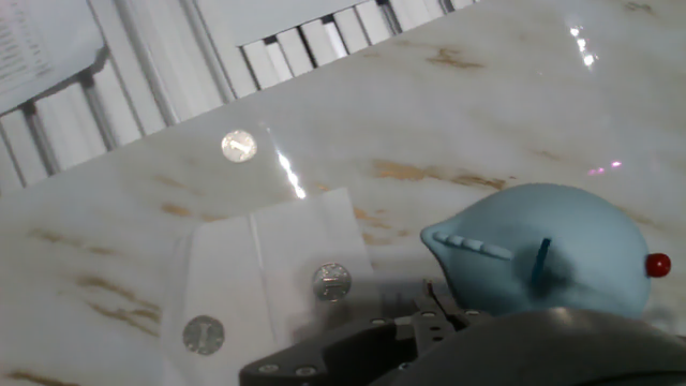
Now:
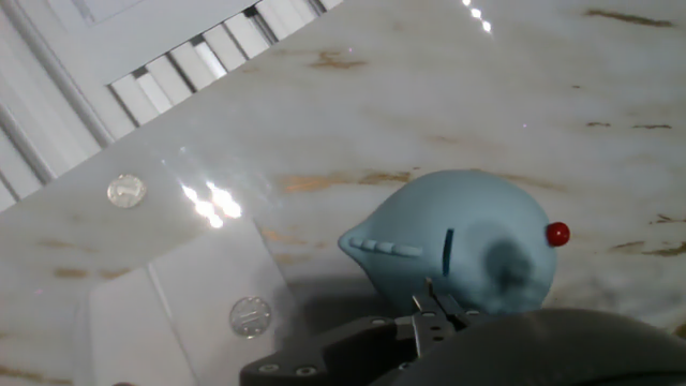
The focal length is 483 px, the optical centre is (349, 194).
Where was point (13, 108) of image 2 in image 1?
[154, 53]
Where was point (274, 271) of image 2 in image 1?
[361, 247]
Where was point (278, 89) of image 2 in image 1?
[392, 77]
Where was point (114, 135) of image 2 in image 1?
[236, 93]
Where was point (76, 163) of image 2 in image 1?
[199, 112]
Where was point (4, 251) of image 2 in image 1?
[123, 178]
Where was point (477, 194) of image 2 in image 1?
[579, 211]
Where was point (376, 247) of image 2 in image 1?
[463, 243]
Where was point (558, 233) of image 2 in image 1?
[659, 264]
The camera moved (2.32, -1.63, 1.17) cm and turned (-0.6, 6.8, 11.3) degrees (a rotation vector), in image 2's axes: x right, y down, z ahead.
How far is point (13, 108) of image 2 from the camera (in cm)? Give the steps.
Same point in image 1: (154, 53)
Lens distortion: small
Corrected for the turn = (154, 53) rotated by (0.6, -6.8, -11.3) degrees = (57, 88)
Shift in x = 57 - 13 = 44 px
Pixels from centre = 57 - 349 = -292 px
Depth = (focal length * move right - pixels from centre * move ahead) / shift = (483 * 2.32 - (-292) * 1.17) / 44 = (1120.56 - (-341.64)) / 44 = 1462.2 / 44 = 33.2 cm
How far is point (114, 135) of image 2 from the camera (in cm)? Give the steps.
Same point in image 1: (236, 93)
Lens distortion: small
Corrected for the turn = (236, 93) rotated by (0.6, -6.8, -11.3) degrees = (154, 115)
Shift in x = 154 - 114 = 40 px
Pixels from centre = 154 - 349 = -195 px
Depth = (focal length * move right - pixels from centre * move ahead) / shift = (483 * 2.32 - (-195) * 1.17) / 40 = (1120.56 - (-228.15)) / 40 = 1348.71 / 40 = 33.7 cm
